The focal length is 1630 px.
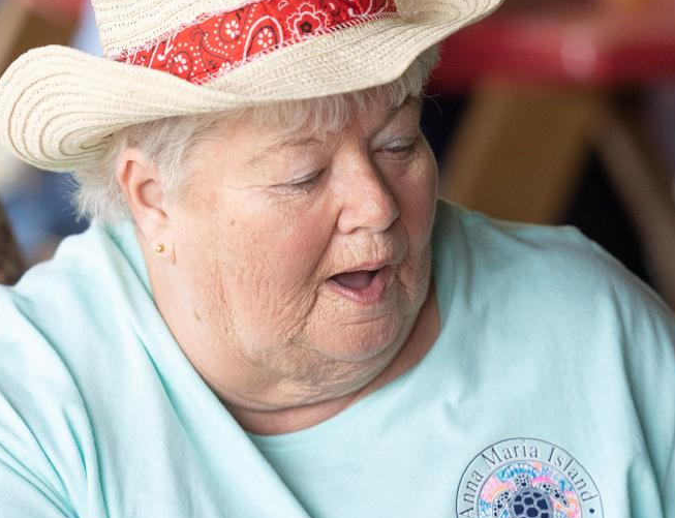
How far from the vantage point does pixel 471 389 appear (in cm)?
159

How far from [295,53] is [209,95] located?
107mm

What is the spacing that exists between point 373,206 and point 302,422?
0.26 metres

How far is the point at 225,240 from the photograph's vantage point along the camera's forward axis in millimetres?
1463

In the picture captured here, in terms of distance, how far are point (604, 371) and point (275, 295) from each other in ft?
1.16

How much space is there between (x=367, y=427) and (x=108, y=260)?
1.02 ft

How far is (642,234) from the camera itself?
4653 millimetres

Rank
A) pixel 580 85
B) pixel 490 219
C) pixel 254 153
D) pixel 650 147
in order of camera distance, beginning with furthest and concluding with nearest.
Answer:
pixel 650 147
pixel 580 85
pixel 490 219
pixel 254 153

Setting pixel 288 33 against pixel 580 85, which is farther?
pixel 580 85

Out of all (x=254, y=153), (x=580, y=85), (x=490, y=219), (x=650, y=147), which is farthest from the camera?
(x=650, y=147)

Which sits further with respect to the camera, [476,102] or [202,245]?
[476,102]

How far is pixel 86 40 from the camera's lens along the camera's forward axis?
384 cm

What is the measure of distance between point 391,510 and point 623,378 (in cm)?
27

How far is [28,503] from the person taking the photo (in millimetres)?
1428

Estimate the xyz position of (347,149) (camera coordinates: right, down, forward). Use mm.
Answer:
(9, -98, 1451)

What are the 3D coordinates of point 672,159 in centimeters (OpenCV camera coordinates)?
(98, -29, 475)

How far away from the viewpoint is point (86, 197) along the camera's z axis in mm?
1641

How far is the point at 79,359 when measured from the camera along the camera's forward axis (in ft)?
5.03

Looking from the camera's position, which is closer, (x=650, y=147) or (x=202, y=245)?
(x=202, y=245)

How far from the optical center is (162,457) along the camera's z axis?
1.49m

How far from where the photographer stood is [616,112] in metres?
4.17

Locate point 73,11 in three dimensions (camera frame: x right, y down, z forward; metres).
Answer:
(-0.87, -0.82, 5.40)

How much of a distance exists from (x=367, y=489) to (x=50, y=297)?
36 cm
